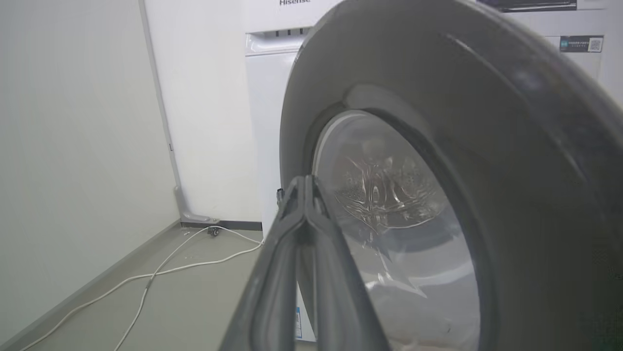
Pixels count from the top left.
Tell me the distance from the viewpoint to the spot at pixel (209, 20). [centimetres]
about 97.9cm
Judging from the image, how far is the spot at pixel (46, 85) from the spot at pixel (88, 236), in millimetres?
about 513mm
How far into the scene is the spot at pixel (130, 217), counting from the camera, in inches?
about 39.0in
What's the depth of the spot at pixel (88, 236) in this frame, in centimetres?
about 82.3cm
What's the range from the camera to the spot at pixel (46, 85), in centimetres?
about 68.3cm
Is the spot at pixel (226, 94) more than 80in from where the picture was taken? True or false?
false
